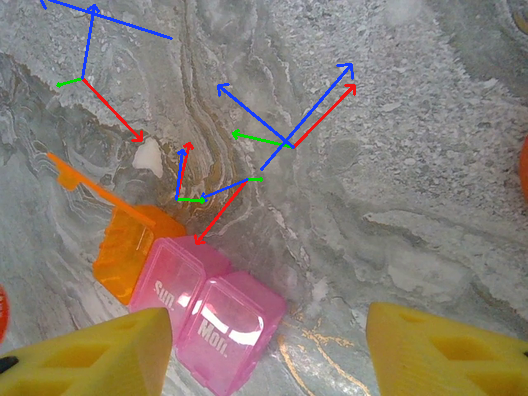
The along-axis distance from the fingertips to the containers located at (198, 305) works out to 23mm.
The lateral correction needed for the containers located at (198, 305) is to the left.
